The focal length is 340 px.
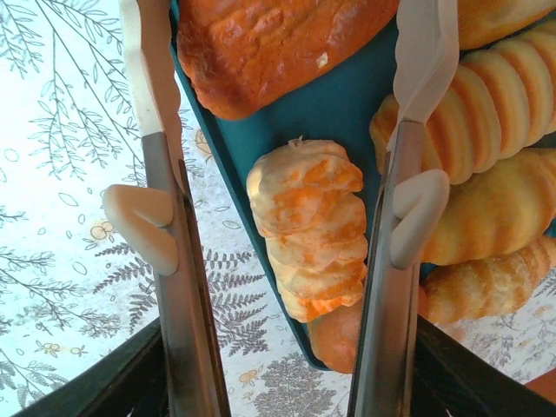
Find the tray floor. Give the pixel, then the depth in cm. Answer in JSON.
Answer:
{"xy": [339, 104], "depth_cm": 19.1}

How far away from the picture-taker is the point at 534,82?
0.588 ft

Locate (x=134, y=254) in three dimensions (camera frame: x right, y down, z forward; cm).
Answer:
(-8.8, 2.6, 20.4)

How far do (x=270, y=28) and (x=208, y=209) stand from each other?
0.109 m

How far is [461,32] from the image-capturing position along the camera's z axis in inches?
6.47

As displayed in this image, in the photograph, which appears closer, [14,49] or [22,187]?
[14,49]

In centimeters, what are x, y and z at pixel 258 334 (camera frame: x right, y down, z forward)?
(-1.7, 9.8, 27.0)

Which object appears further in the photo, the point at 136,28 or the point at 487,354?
the point at 487,354

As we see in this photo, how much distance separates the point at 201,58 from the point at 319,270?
0.399 ft

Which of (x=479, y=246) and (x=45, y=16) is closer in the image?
(x=45, y=16)

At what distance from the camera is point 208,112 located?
6.77 inches

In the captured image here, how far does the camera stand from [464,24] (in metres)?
0.161

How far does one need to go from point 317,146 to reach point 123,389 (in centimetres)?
13.8

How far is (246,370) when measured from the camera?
0.943 ft

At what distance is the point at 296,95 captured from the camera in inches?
7.16

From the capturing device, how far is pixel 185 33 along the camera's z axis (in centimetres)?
13.1

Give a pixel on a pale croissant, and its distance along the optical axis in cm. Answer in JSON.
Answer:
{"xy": [309, 226], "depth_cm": 17.2}

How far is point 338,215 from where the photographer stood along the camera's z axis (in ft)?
0.574

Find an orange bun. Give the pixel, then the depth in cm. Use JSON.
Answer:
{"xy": [269, 43], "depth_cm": 13.8}

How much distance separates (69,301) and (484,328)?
0.408 metres
